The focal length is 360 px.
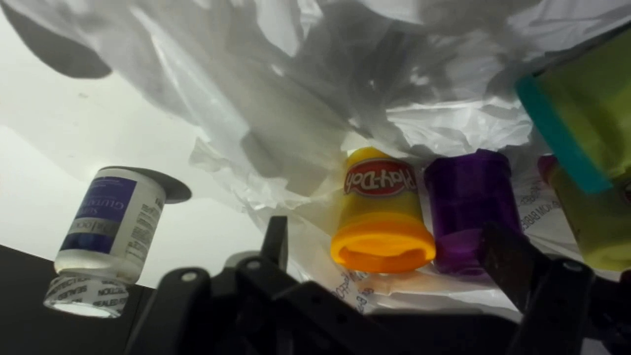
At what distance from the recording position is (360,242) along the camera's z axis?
165 mm

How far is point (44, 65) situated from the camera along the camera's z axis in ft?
0.533

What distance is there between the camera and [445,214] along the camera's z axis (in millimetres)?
170

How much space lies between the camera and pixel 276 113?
16.7 centimetres

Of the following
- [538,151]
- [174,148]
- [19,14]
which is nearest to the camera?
[19,14]

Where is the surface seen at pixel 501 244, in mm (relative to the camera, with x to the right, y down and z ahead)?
(72, 25, 142)

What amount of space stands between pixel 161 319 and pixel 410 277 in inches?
5.12

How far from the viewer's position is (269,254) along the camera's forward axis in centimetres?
12.6

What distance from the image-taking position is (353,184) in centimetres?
17.6

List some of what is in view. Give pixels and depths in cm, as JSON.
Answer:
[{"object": "yellowish tub", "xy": [587, 222], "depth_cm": 14.9}, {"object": "orange lid", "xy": [382, 236], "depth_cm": 15.8}, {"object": "purple tub", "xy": [468, 192], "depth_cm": 16.8}, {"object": "teal-edged box", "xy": [561, 133], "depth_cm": 12.9}]

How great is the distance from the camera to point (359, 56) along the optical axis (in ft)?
0.468

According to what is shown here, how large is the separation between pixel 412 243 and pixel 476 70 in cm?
7.6

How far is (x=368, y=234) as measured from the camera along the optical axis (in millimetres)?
158

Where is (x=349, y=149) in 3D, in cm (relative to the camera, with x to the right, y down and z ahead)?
(1.7, -1.6, 18.5)

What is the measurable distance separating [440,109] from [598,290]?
0.281 feet

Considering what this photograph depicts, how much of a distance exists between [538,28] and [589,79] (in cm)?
2.5

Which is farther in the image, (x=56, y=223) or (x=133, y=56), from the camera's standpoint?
(x=56, y=223)

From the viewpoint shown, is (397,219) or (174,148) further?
(174,148)
